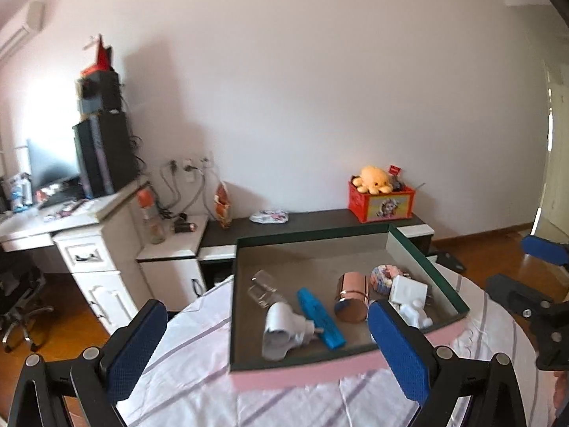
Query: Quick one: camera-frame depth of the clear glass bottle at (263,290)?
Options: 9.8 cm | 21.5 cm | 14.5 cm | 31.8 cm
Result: 31.8 cm
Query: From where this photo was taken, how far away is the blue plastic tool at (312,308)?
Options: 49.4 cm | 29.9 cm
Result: 29.9 cm
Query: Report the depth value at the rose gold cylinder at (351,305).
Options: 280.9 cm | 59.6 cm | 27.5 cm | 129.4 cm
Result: 27.5 cm
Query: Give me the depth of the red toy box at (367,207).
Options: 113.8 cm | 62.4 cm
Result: 113.8 cm
